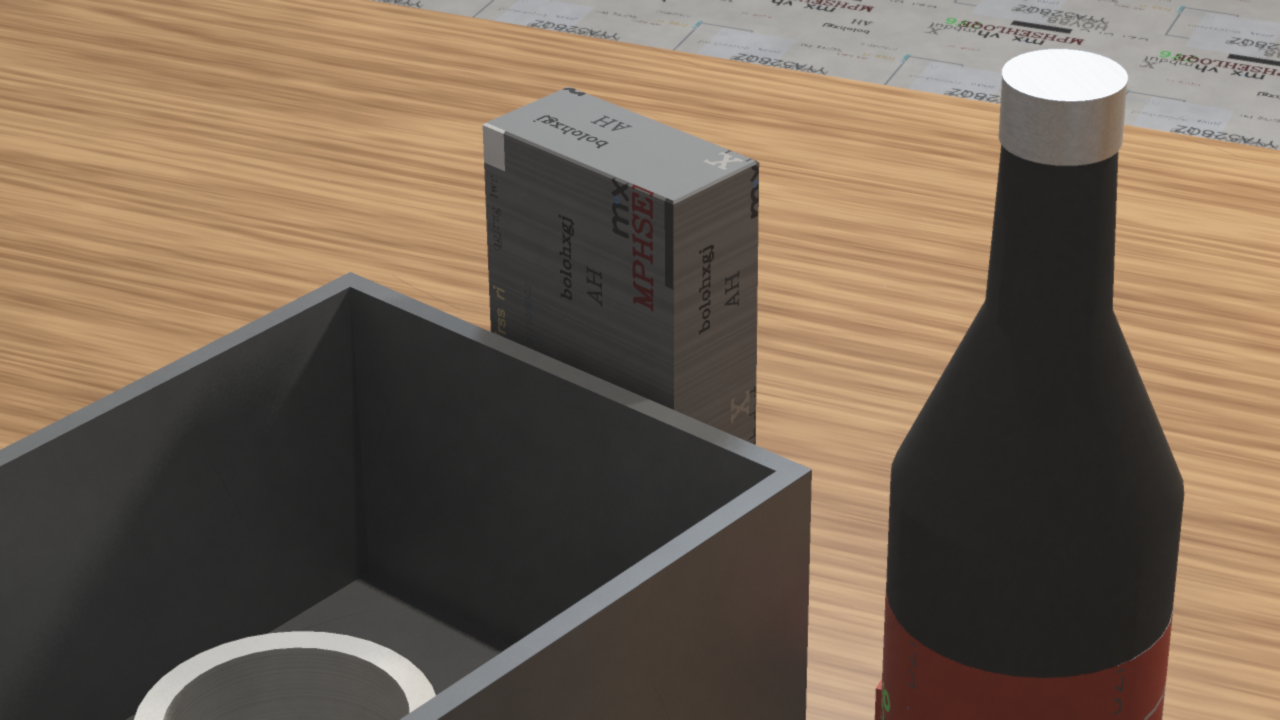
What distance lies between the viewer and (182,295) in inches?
48.81

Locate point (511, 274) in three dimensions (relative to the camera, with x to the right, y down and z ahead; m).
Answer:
(-0.043, -0.028, 0.965)

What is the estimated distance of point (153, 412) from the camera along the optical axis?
36.97 inches

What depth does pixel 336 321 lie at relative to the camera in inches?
39.11

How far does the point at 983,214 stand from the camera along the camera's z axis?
1.299 m

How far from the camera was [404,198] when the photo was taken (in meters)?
1.317

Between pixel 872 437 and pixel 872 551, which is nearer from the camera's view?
pixel 872 551

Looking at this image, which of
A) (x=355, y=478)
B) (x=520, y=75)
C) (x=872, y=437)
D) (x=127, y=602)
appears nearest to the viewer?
(x=127, y=602)

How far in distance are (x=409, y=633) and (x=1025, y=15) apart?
2678 mm

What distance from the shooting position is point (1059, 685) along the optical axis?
2.448 feet

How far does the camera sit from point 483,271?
1.256m

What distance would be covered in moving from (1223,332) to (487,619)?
1.194ft

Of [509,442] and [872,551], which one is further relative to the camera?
[872,551]

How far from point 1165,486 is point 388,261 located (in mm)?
582

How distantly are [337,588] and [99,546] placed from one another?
4.82 inches

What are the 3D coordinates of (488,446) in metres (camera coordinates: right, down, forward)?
(-0.051, 0.029, 0.977)

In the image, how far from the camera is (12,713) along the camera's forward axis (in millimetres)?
934
